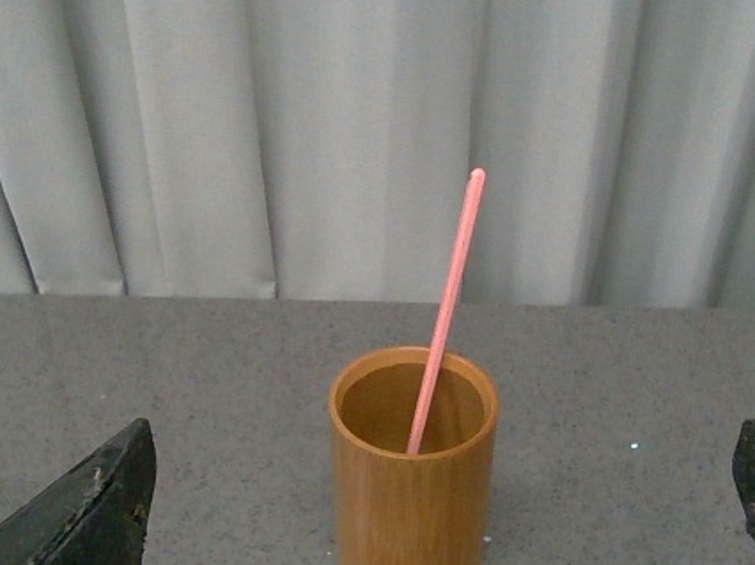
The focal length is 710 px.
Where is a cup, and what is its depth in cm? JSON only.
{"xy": [410, 509], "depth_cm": 32.3}
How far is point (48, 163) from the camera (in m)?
0.576
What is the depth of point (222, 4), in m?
0.516
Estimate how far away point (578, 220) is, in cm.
60.5
